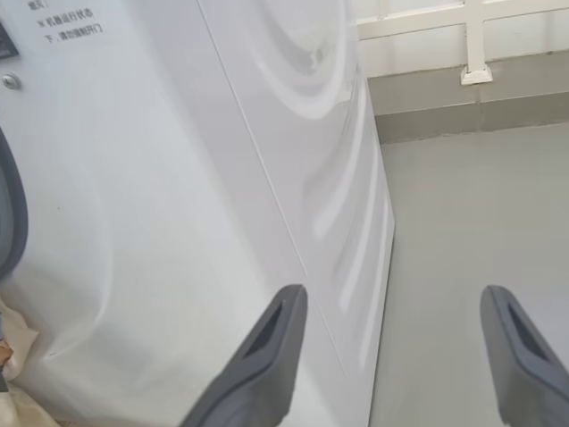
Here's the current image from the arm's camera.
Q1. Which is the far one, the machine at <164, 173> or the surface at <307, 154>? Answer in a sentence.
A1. Of the machine at <164, 173> and the surface at <307, 154>, the one with the larger depth is the surface at <307, 154>.

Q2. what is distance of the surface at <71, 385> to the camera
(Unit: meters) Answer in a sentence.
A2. The surface at <71, 385> has a depth from the camera of 0.434 m.

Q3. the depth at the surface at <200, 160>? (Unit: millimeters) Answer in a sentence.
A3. The estimated depth of the surface at <200, 160> from the camera is 233 mm.

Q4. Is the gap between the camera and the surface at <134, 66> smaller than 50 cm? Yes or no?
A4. yes

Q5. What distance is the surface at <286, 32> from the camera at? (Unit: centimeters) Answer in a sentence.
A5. Looking through the camera, the surface at <286, 32> is about 33.5 cm away.

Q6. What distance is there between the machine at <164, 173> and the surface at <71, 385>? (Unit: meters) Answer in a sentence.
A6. In the real scene, the machine at <164, 173> and the surface at <71, 385> are separated by 0.291 m, point to point.

